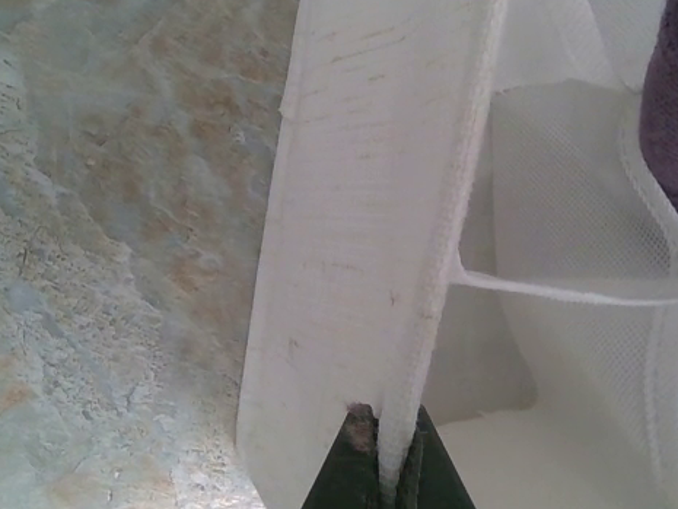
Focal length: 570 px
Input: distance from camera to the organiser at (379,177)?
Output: ~10.2cm.
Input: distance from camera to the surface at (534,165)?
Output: ~17.2cm.
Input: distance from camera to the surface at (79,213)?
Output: ~14.9cm.
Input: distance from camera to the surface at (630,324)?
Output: ~14.6cm.
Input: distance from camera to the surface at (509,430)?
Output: ~19.2cm.
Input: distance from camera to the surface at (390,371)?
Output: ~9.0cm.
